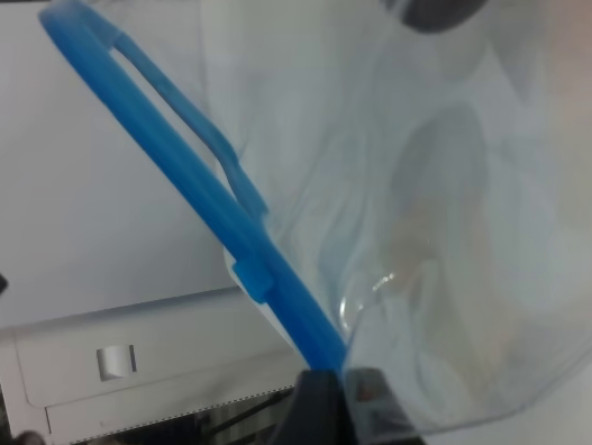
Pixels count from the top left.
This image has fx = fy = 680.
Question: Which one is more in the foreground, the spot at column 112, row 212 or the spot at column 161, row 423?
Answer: the spot at column 112, row 212

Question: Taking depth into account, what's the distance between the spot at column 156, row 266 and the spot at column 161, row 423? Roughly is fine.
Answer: 0.8 m

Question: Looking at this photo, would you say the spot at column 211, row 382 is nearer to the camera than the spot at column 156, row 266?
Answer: no

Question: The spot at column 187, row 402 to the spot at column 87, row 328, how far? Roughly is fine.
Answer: 0.3 m

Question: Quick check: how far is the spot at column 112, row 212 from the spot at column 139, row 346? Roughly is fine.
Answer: 0.7 m

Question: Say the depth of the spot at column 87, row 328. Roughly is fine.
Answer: 1.5 m

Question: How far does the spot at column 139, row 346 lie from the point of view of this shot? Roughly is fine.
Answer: 1.6 m

